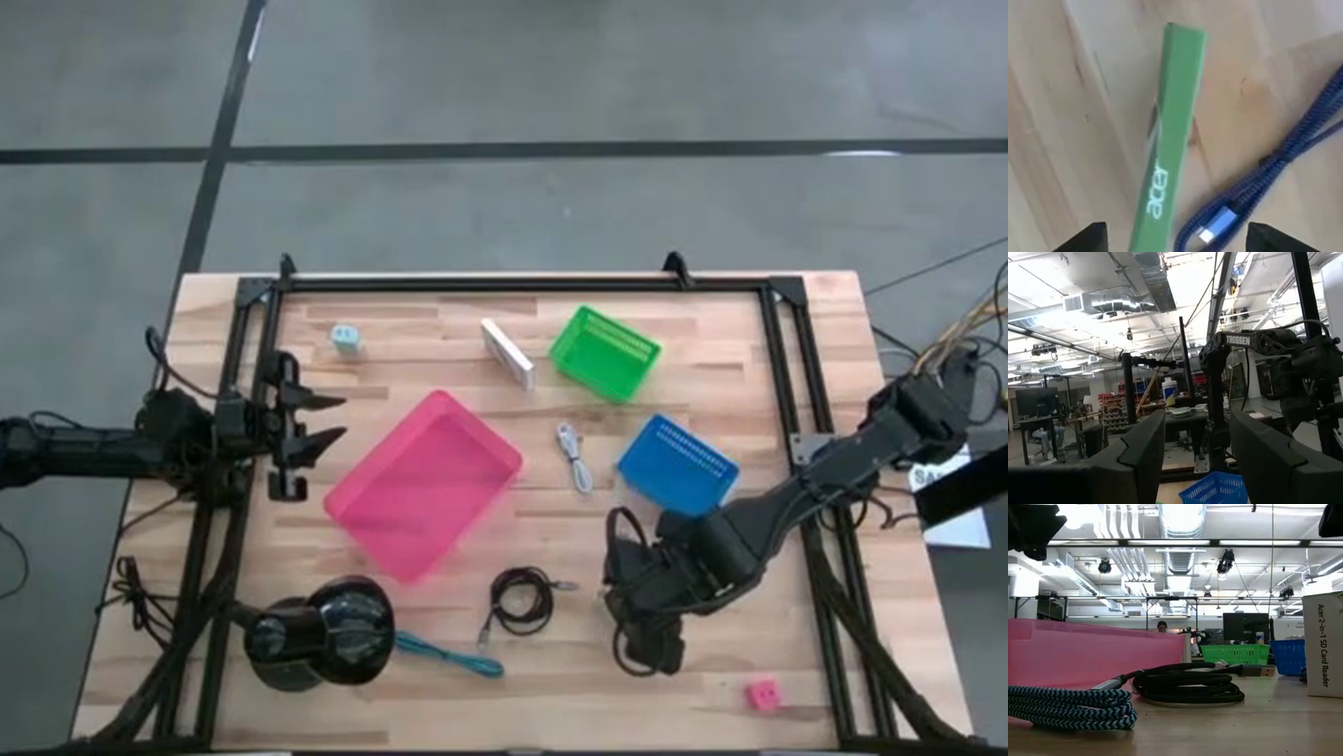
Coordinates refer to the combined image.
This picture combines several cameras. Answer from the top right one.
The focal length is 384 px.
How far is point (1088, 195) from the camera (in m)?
0.234
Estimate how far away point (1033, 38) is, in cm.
21.5
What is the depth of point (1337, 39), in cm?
19.7
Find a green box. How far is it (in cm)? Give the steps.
Position in the image: (1164, 174)
Edges: (1145, 172), (1179, 178)
Size in the image = √((1179 - 1145)² + (178 - 172)²) = 35 px
True size ≈ 1.3 cm
Depth = focal length · true size / size in the image = 384 · 1.3 / 35 = 14.3 cm
